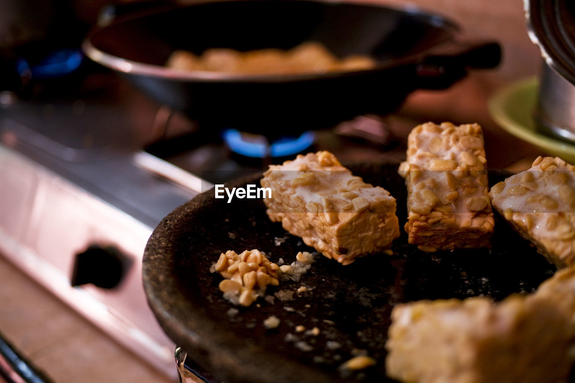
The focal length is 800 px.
what is distance of the gas stove burner at (264, 146) to the camera
[A] 1092 millimetres
[B] 770 millimetres
[C] 543 millimetres
[D] 383 millimetres
B
the depth at the pan handle at (455, 63)?
[A] 148 millimetres
[B] 661 millimetres
[C] 312 millimetres
[D] 70 millimetres
B
If I drew a straight line from the gas stove burner at (264, 146) to the pan handle at (455, 63), how long would it be?
[A] 127 millimetres
[B] 205 millimetres
B
For the pan handle at (455, 63), is its width over 17 millimetres?
[A] Yes
[B] No
A
